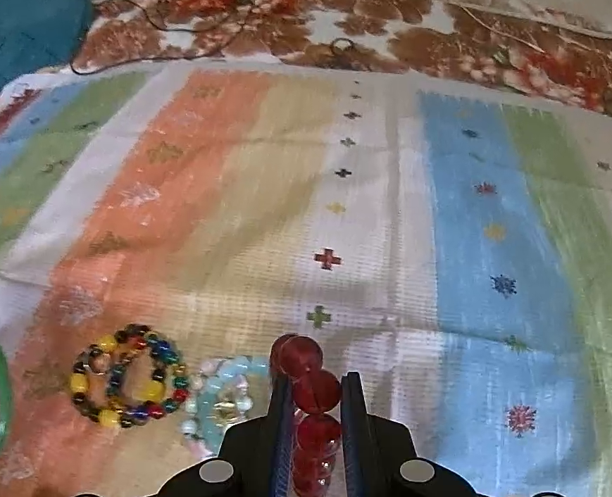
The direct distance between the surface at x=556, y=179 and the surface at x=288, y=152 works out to 11.7 inches.
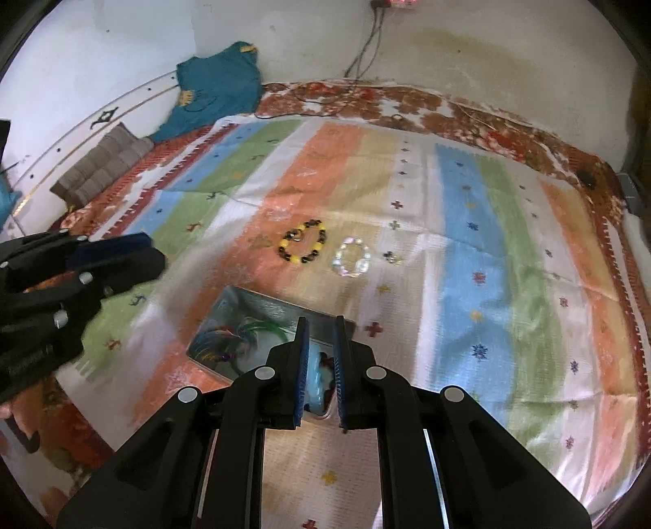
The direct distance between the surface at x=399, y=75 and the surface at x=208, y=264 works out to 37.0 inches.
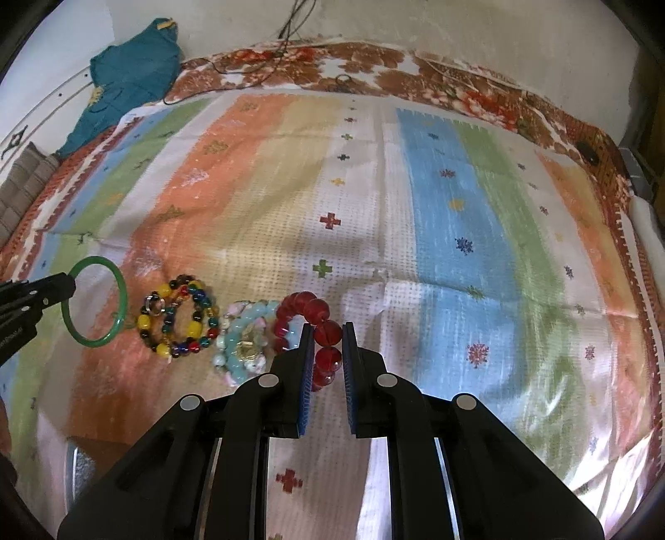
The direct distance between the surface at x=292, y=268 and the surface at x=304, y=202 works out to 3.2 inches.
